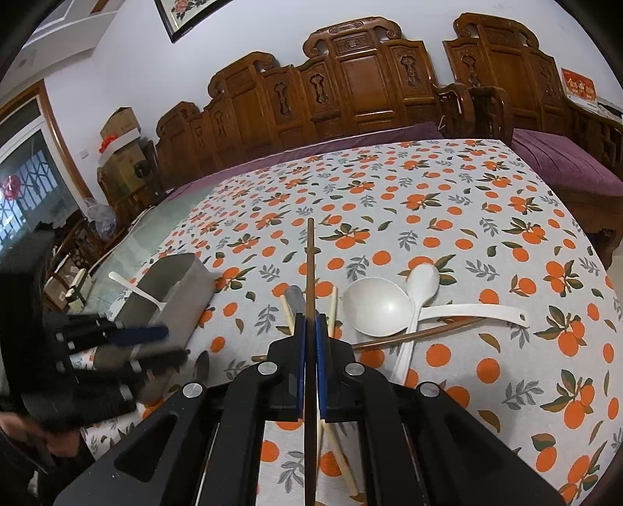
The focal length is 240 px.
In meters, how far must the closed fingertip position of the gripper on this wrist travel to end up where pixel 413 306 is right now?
0.103

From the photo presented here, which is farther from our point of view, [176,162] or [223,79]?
[176,162]

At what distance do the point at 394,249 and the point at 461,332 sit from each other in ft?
0.407

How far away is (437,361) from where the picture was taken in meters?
0.155

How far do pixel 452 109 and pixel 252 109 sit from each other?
110.3 centimetres

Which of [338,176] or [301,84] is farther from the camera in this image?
[301,84]

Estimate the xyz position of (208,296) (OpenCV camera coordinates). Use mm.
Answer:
(-135, 44, 297)

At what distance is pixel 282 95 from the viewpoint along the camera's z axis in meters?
1.093

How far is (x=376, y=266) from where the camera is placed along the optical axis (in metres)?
0.251

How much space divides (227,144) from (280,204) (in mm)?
1249

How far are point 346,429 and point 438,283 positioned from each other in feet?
0.491

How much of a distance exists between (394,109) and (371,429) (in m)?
1.244

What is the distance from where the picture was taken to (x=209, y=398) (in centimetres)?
6.7

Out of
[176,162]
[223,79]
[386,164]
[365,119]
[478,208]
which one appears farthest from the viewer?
[176,162]

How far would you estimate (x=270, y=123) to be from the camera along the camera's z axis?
47.58 inches

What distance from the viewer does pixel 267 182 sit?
0.567m

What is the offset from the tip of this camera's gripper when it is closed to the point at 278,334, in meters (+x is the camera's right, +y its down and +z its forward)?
(-0.032, 0.034, 0.098)

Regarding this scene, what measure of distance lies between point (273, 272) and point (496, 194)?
345mm

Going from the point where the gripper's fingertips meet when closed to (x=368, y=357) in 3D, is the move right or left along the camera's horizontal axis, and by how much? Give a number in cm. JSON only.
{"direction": "right", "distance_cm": 4.7}

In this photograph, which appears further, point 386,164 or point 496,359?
point 386,164

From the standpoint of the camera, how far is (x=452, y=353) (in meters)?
0.155

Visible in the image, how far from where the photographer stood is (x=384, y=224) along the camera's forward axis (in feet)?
0.973

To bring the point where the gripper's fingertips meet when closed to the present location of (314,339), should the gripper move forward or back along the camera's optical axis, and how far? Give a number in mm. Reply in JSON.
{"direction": "back", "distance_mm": 19}

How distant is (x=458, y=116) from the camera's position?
51.1 cm

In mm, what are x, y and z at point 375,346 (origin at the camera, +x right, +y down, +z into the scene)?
(53, 69, 182)

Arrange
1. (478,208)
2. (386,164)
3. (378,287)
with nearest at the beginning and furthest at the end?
1. (378,287)
2. (478,208)
3. (386,164)

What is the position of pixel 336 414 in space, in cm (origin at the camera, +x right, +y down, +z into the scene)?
(0.9, 4.9, 6.7)
